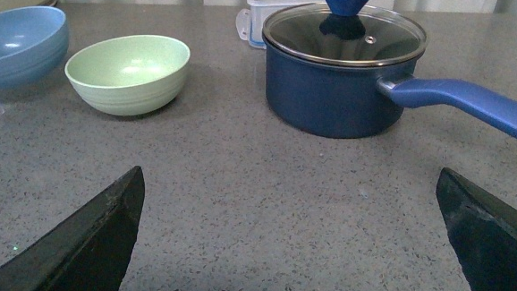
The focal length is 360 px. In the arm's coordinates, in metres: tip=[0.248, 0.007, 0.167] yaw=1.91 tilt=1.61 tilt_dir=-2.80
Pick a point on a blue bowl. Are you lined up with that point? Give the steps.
Blue bowl: at (12, 63)
Going straight down, the gripper lands: below the image
Error right in the image ~ -0.260 m
Error up in the image ~ 0.256 m
Image right, in the arm's axes = (cos(yaw), sin(yaw)) = (cos(1.91), sin(1.91)) = (-0.333, 0.943)
Image up, in the arm's axes = (-sin(yaw), cos(yaw)) = (-0.943, -0.333)
Move = error right * image right + error up * image up = -0.260 * (-0.333, 0.943) + 0.256 * (-0.943, -0.333) = (-0.155, -0.330) m
New position = tip + move = (0.248, 0.007) + (-0.155, -0.330) = (0.093, -0.323) m
Distance to move = sqrt((-0.155)**2 + (-0.330)**2) = 0.365 m
Lined up (within 0.02 m)? 0.365 >= 0.02, so no
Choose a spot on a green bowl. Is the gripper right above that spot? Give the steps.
Green bowl: at (125, 76)
Going straight down, the gripper lands: below the image
Error right in the image ~ -0.175 m
Error up in the image ~ 0.327 m
Image right, in the arm's axes = (cos(yaw), sin(yaw)) = (cos(1.91), sin(1.91)) = (-0.333, 0.943)
Image up, in the arm's axes = (-sin(yaw), cos(yaw)) = (-0.943, -0.333)
Move = error right * image right + error up * image up = -0.175 * (-0.333, 0.943) + 0.327 * (-0.943, -0.333) = (-0.250, -0.274) m
New position = tip + move = (0.248, 0.007) + (-0.250, -0.274) = (-0.002, -0.267) m
Distance to move = sqrt((-0.250)**2 + (-0.274)**2) = 0.371 m
Lined up (within 0.02 m)? 0.371 >= 0.02, so no
